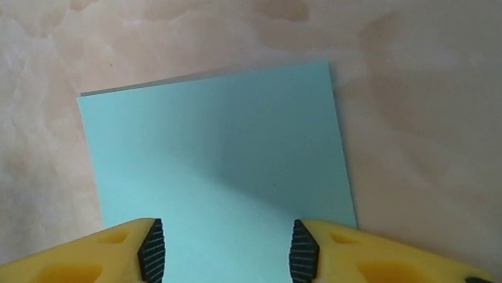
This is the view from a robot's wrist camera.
how far is the teal paper sheet at <232, 158> off the gripper line vertically in the hand cam
-> Up: 1.1 centimeters.
What advance is still needed to bring the fingertips level with the teal paper sheet at <232, 158>?
-> 1.6 centimeters.
